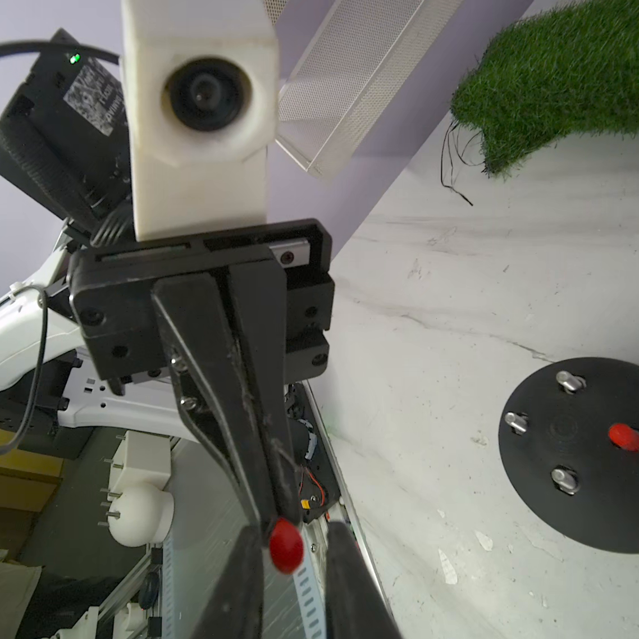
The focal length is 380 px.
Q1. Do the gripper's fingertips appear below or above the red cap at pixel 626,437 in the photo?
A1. below

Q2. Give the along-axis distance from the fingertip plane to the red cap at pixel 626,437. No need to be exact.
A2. about 10 cm

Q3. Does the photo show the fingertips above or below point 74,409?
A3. below

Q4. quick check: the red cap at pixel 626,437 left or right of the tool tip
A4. right

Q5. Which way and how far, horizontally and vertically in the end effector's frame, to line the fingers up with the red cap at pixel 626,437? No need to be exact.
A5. right: 18 cm, down: 5 cm

